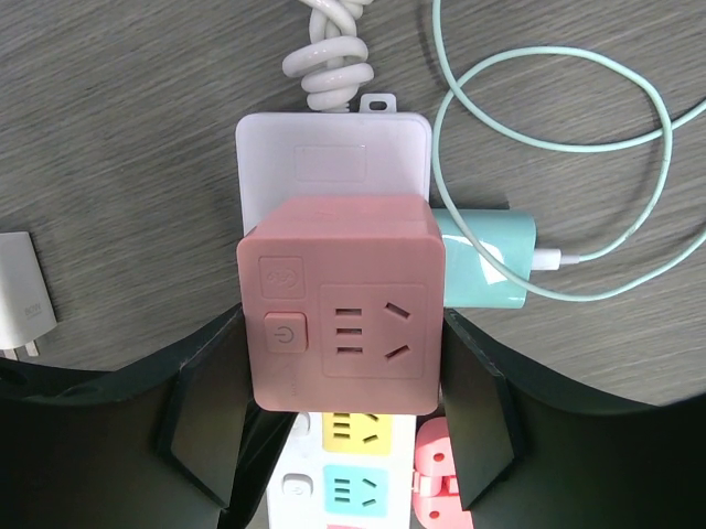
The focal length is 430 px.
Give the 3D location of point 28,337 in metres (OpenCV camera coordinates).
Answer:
(-0.172, 0.039, 0.225)

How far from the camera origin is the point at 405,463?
214mm

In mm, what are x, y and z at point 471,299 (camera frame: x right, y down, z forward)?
(51, 15, 189)

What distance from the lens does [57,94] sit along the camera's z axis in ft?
0.682

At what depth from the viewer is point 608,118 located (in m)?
0.188

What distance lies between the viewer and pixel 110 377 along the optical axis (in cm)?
8.3

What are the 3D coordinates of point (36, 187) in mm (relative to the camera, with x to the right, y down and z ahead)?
(-166, -40, 224)

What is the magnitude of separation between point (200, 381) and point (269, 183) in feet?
0.344

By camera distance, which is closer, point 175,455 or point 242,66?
point 175,455

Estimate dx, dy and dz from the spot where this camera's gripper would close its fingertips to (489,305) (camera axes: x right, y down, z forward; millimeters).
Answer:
(62, 1, 42)

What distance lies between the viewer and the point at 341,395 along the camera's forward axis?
132mm

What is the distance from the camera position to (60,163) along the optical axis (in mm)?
219

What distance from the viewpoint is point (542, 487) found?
2.66 inches

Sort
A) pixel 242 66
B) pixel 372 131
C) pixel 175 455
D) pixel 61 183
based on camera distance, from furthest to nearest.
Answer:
1. pixel 61 183
2. pixel 242 66
3. pixel 372 131
4. pixel 175 455

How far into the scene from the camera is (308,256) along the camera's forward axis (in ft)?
0.395

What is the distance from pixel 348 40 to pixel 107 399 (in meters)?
0.141

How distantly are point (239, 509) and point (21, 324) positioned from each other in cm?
15.4

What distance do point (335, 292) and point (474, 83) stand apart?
125mm

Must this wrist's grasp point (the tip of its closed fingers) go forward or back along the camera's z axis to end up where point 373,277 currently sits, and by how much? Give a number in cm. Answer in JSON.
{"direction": "back", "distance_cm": 2.9}

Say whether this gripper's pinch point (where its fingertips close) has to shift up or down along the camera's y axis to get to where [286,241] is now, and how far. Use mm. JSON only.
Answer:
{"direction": "up", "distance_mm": 24}

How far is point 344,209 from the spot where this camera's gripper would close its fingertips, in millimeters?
37

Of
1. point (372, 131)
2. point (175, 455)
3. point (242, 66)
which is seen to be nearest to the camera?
point (175, 455)

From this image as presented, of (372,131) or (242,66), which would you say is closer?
(372,131)

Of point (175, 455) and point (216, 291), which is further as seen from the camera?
point (216, 291)

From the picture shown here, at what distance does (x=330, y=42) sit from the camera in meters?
0.154

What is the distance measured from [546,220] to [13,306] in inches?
10.57

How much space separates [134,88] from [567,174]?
0.680 feet
